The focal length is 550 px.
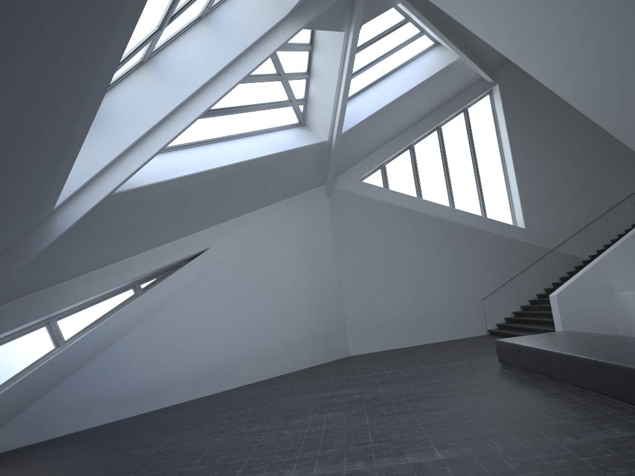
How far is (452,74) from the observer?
19917 millimetres

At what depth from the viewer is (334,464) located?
19.2 ft

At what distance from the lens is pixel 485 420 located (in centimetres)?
690

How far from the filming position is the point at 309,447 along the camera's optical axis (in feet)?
22.0

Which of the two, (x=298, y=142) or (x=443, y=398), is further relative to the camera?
(x=298, y=142)

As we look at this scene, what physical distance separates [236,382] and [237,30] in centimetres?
841

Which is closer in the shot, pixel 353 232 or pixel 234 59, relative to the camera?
pixel 234 59

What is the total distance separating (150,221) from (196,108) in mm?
2900

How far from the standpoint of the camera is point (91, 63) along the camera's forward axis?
416 centimetres

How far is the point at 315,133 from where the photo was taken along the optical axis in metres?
17.7

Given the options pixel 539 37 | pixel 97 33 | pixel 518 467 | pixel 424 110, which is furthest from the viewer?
pixel 424 110

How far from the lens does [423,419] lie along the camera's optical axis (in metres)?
7.44

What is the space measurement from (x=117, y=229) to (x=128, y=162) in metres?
1.82

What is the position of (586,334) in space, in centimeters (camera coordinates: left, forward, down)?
(-484, 989, 174)

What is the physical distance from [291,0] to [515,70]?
1365 cm

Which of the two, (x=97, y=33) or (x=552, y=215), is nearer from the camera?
(x=97, y=33)

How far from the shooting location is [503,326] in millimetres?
19166

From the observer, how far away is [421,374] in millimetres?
11888

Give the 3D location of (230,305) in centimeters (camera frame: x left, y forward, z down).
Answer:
(228, 1436, 177)

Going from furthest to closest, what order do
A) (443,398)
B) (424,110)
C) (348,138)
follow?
(424,110) > (348,138) > (443,398)

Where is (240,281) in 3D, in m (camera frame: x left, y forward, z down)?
(2.09, 14.86, 1.16)

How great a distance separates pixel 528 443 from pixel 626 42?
27.4 ft

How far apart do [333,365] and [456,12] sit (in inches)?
401
